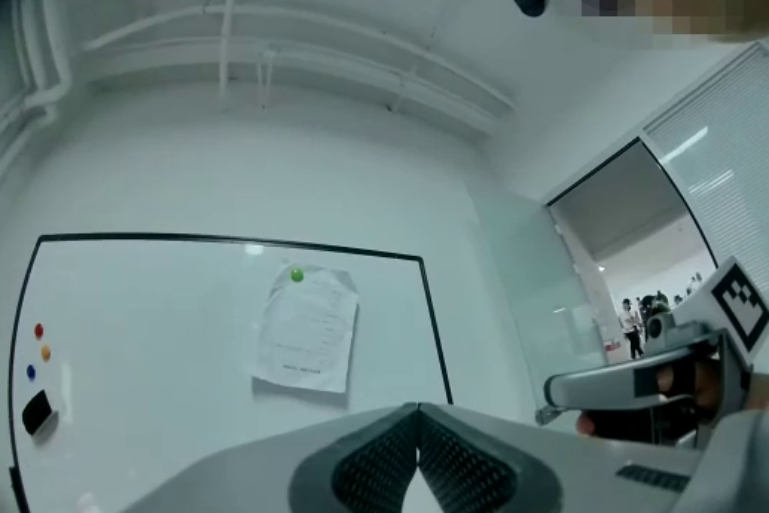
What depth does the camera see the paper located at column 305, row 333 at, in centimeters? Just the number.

47.0

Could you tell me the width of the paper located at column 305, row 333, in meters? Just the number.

0.216

